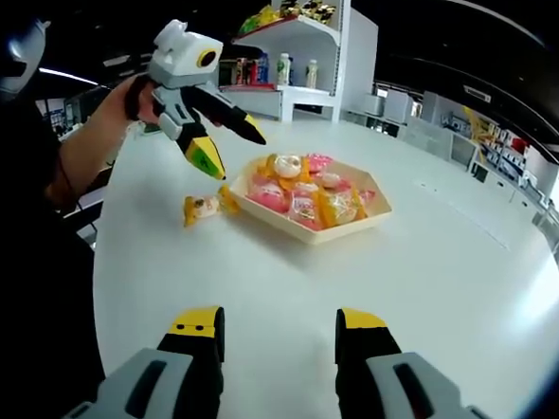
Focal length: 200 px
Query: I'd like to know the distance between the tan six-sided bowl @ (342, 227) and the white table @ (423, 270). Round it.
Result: Roughly 4 inches in a straight line.
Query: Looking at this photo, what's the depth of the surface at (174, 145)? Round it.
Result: I'd say 19 inches.
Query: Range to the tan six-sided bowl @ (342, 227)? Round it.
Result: I'd estimate 7 inches.
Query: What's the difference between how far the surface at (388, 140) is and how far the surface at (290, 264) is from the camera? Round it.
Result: By about 23 inches.
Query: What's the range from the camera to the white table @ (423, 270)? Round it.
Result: Somewhere near 7 inches.
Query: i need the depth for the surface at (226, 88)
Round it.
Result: Roughly 41 inches from the viewpoint.
